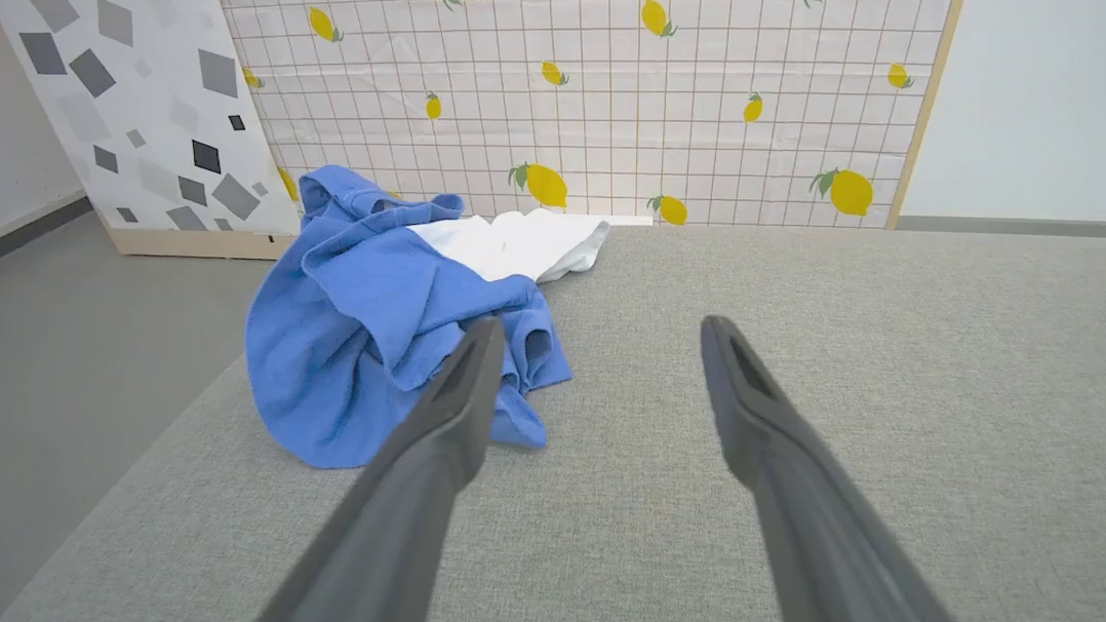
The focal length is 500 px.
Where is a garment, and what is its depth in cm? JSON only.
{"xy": [385, 307], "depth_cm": 27.2}
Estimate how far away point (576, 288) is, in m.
0.390
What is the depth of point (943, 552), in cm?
21.3
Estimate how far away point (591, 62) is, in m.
0.857
